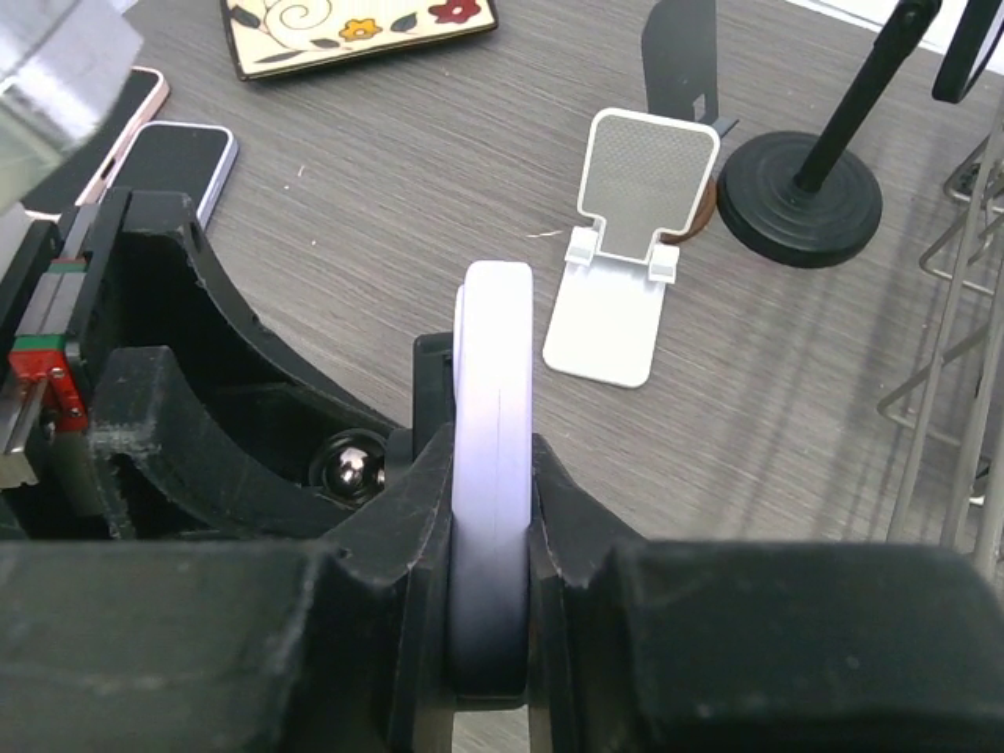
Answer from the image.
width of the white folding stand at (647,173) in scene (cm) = 6.5
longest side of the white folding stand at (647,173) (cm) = 14.9
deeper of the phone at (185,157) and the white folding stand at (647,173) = phone
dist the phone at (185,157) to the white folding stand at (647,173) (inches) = 12.9
